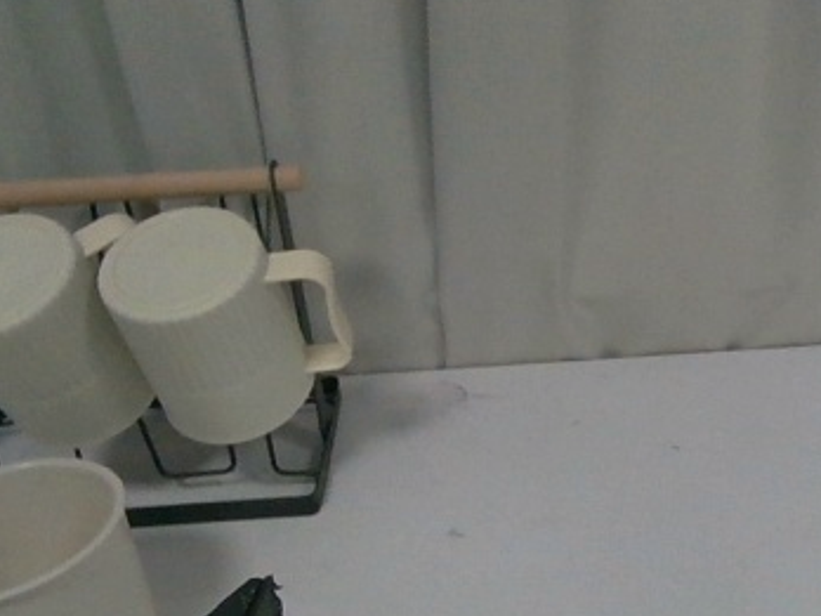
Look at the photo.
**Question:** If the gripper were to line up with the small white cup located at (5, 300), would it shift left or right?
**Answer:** The small white cup located at (5, 300)? left.

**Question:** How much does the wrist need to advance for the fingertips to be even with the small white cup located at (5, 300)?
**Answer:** Estimated 0.304 m.

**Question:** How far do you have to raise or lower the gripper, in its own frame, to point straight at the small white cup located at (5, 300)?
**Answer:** Shift 0.113 m down.

